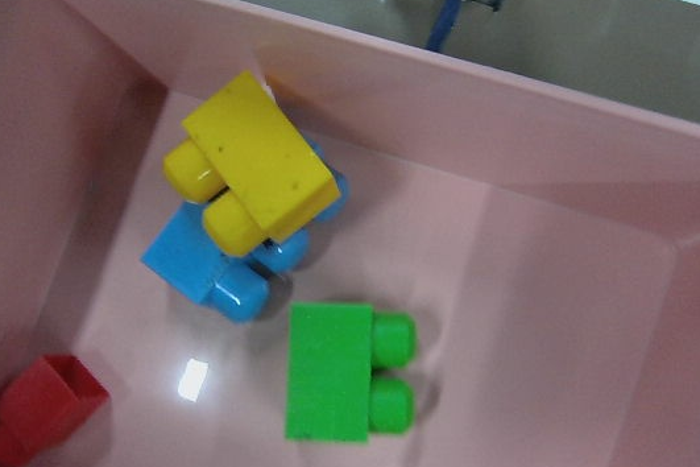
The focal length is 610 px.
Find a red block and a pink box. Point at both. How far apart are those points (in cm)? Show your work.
Red block: at (56, 395), depth ≈ 29.8 cm
Pink box: at (556, 230), depth ≈ 30.0 cm
Difference across the image ≈ 25.7 cm
Depth difference = 30.0 − 29.8 = 0.2 cm
Total distance = √(difference across the image² + depth difference²) = √(25.7² + 0.2²) = 25.7 cm
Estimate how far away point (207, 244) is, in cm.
29.0
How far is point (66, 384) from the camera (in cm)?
29.8
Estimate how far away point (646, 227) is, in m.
0.289
